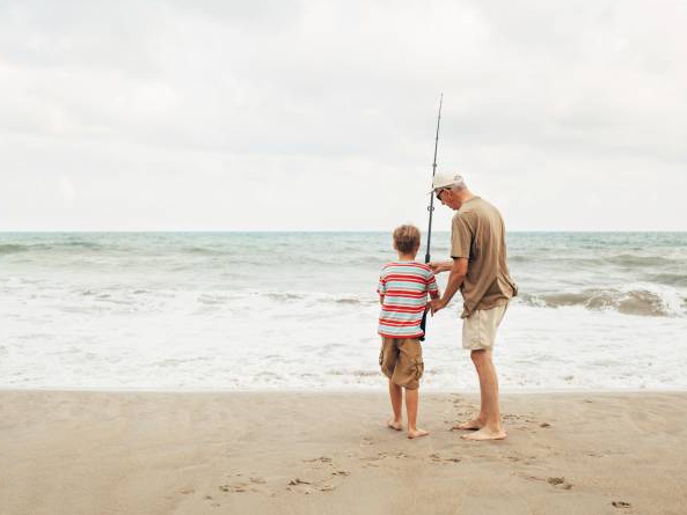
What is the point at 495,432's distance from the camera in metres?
3.69

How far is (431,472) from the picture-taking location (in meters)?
3.07

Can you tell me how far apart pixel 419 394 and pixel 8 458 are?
3141 mm

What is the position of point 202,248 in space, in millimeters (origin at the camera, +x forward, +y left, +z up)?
(30524, 7540, 492)

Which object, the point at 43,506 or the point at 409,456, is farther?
the point at 409,456

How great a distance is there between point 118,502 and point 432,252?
30029 mm

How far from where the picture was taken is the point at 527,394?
5.06 metres

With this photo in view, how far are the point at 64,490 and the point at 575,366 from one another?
17.0 feet

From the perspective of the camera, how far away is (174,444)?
351 centimetres

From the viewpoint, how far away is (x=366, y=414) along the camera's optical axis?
4.34 meters

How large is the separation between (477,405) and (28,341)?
215 inches

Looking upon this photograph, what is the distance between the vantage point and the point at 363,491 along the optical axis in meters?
2.82

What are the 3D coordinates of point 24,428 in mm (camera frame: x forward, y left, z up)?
(3820, 2144, -1154)

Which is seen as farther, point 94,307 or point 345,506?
point 94,307

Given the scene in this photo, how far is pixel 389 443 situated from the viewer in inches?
142

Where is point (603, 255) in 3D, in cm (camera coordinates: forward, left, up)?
(2677, -1190, 10)

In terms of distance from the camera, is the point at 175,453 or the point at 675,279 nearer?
the point at 175,453

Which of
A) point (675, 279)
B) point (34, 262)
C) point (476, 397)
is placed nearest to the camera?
point (476, 397)

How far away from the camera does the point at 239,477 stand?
2.98m

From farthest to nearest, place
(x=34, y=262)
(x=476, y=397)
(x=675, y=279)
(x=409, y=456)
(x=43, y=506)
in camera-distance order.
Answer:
(x=34, y=262) → (x=675, y=279) → (x=476, y=397) → (x=409, y=456) → (x=43, y=506)

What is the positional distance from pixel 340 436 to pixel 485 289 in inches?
52.8

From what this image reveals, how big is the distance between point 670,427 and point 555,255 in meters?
24.0

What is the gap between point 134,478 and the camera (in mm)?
2944
